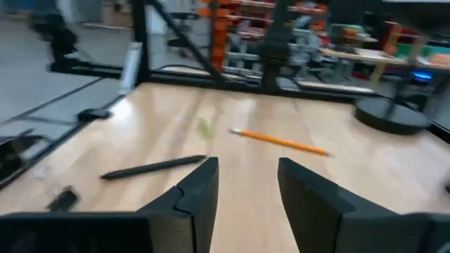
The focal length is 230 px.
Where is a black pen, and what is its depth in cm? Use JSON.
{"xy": [124, 173], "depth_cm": 29.9}
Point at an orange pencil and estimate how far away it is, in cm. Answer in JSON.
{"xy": [291, 144], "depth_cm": 40.8}
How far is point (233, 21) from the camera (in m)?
2.19
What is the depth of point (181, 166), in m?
0.33
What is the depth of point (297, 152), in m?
0.39
